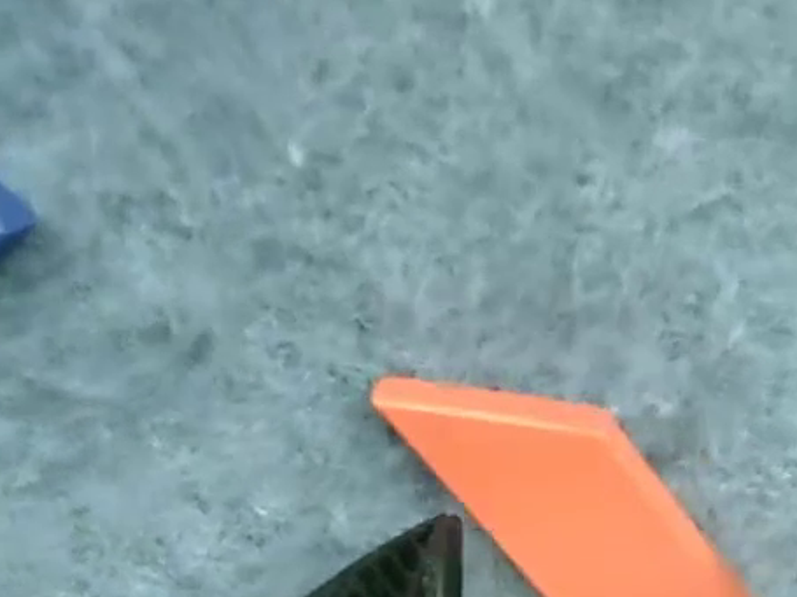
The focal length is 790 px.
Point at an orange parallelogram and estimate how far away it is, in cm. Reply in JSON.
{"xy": [549, 473], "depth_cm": 12.0}
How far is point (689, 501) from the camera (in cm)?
13.2
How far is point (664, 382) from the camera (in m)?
0.125
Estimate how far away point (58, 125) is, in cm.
11.1
